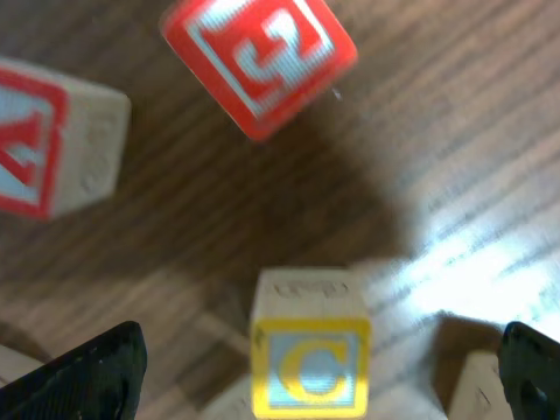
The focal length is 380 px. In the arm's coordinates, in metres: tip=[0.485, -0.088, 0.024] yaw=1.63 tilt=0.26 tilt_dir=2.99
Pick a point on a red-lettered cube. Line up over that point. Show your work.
Red-lettered cube: at (34, 123)
Where the gripper would land: (315, 344)
Offset right in the picture: about -0.060 m
Offset up in the picture: about 0.054 m
Picture right, in the arm's axes = (cos(yaw), sin(yaw)) = (cos(1.63), sin(1.63)) = (-0.059, 0.998)
Picture up, in the arm's axes = (-sin(yaw), cos(yaw)) = (-0.998, -0.059)
Move = offset right * picture right + offset up * picture up = -0.060 * (-0.059, 0.998) + 0.054 * (-0.998, -0.059) = (-0.050, -0.063) m
Goal = tip + move = (0.485, -0.088) + (-0.050, -0.063) = (0.435, -0.151) m
Length of the move = sqrt((-0.050)^2 + (-0.063)^2) = 0.080 m
Lined up already (within 0.02 m)? 0.080 >= 0.02, so no
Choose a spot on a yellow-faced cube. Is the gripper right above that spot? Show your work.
Yellow-faced cube: at (309, 320)
Where the gripper would land: (315, 344)
Offset right in the picture: about -0.002 m
Offset up in the picture: about 0.007 m
Picture right, in the arm's axes = (cos(yaw), sin(yaw)) = (cos(1.63), sin(1.63)) = (-0.059, 0.998)
Picture up, in the arm's axes = (-sin(yaw), cos(yaw)) = (-0.998, -0.059)
Move = offset right * picture right + offset up * picture up = -0.002 * (-0.059, 0.998) + 0.007 * (-0.998, -0.059) = (-0.007, -0.002) m
Goal = tip + move = (0.485, -0.088) + (-0.007, -0.002) = (0.478, -0.090) m
Length of the move = sqrt((-0.007)^2 + (-0.002)^2) = 0.007 m
Lined up (within 0.02 m)? 0.007 < 0.02, so yes
